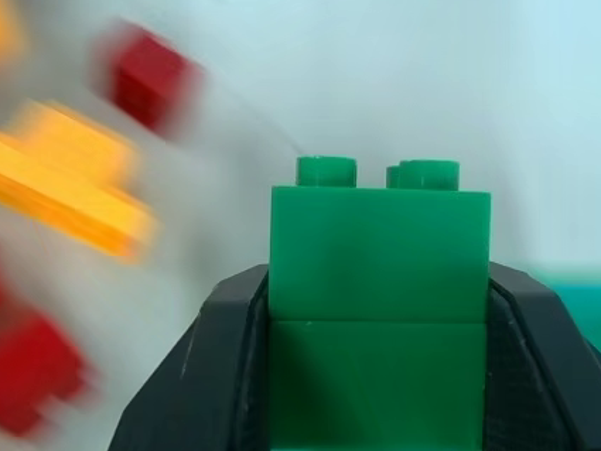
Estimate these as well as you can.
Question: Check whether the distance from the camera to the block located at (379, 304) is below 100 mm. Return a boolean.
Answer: true

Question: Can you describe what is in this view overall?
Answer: Green studded toy blocks are close to the camera between two dark gripper fingers. Behind them, blurry red and orange-yellow pieces lie on a pale grey surface. Part of a teal object shows at the right edge.

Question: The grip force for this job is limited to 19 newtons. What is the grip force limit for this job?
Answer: 19 newtons

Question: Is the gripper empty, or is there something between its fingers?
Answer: It isn't empty; there is something green between its fingers.

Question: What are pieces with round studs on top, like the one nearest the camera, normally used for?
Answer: Building things in play

